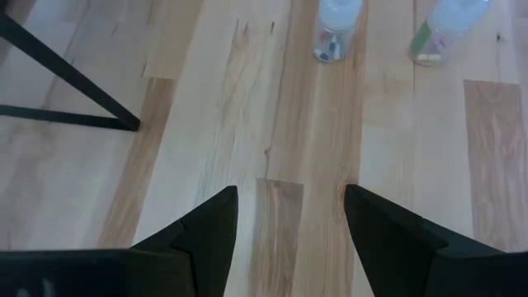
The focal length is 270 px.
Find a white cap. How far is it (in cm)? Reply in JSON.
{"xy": [340, 11], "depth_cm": 20.3}
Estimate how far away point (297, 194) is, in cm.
22.2
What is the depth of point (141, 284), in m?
0.040
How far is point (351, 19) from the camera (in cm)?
20.8
